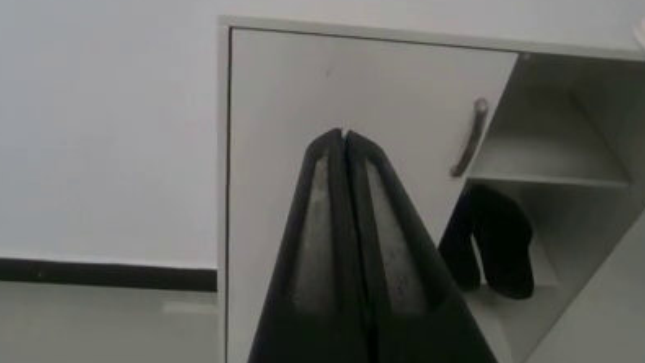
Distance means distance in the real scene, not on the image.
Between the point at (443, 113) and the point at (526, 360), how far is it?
47.8 cm.
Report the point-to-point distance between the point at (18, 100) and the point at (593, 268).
72.9 cm.
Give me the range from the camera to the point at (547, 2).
43.9 cm.
